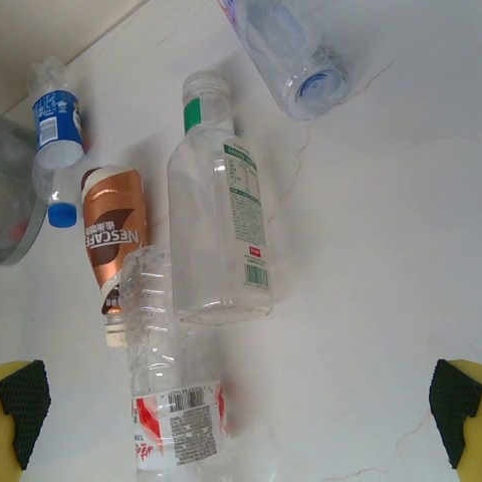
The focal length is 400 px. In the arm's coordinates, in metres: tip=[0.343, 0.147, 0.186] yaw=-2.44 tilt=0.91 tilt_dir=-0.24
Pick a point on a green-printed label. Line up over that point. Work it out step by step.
Green-printed label: at (192, 109)
Spot straight below the gripper: (419, 354)
Offset right in the picture: about -0.141 m
Offset up in the picture: about 0.186 m
Picture right, in the arm's axes = (cos(yaw), sin(yaw)) = (cos(-2.44), sin(-2.44)) = (-0.764, -0.645)
Picture up, in the arm's axes = (-sin(yaw), cos(yaw)) = (0.645, -0.764)
Move = offset right * picture right + offset up * picture up = -0.141 * (-0.764, -0.645) + 0.186 * (0.645, -0.764) = (0.228, -0.051) m
Goal = tip + move = (0.343, 0.147) + (0.228, -0.051) = (0.571, 0.096) m
Distance to move = sqrt(0.228^2 + (-0.051)^2) = 0.234 m
Lined up before moving (within 0.02 m)? 0.234 >= 0.02, so no
